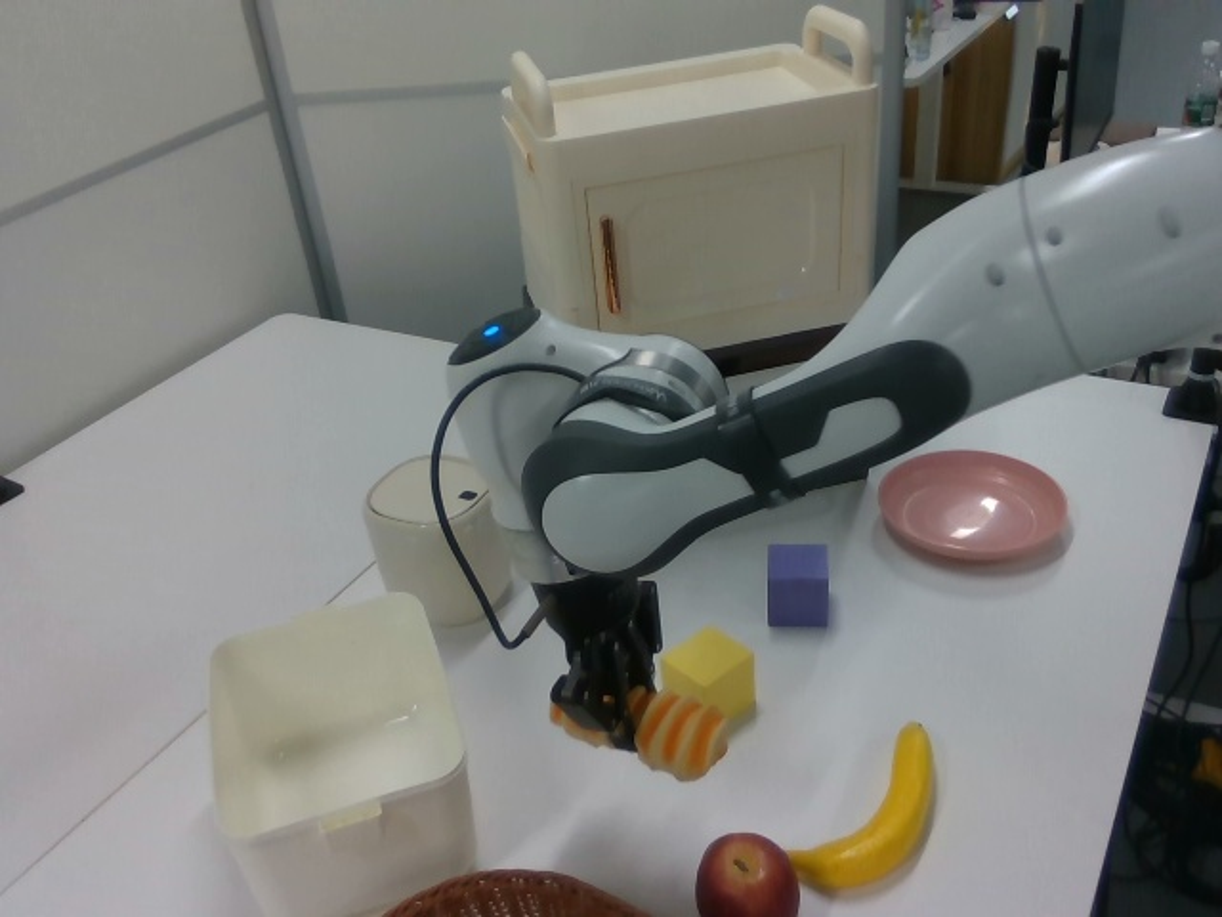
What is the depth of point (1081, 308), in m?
0.574
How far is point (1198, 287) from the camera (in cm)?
55.8
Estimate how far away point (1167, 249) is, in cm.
55.3
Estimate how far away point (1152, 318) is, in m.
0.571
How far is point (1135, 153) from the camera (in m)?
0.574
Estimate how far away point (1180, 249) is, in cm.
55.2
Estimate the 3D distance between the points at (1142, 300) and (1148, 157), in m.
0.070
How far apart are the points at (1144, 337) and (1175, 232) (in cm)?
5.6
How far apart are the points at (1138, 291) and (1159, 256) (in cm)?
1.8
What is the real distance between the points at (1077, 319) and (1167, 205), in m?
0.066
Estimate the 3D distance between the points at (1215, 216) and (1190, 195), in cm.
1.5
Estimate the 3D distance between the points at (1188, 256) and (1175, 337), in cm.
5.0
